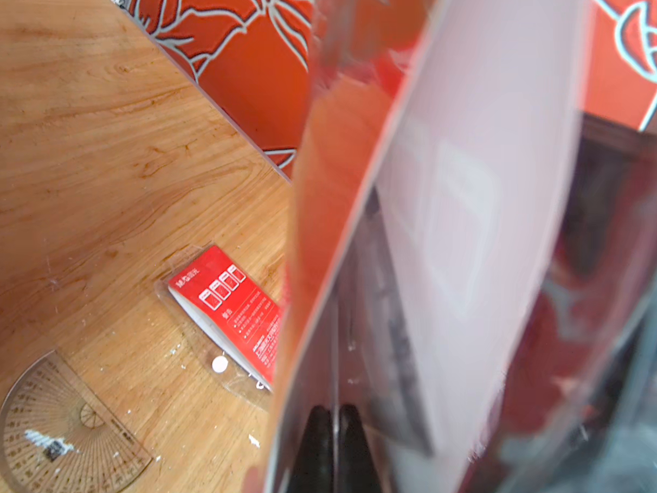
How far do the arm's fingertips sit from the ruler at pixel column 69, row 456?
roughly 9 in

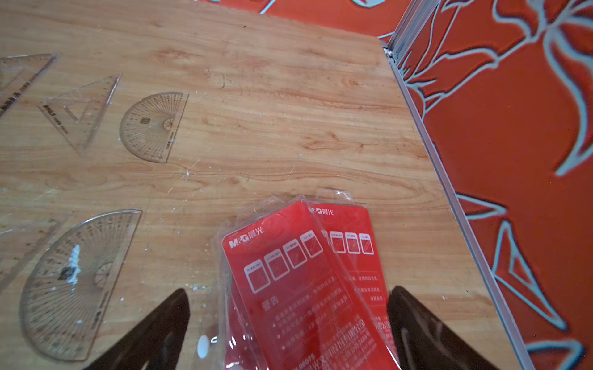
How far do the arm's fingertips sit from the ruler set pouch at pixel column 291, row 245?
roughly 3 in

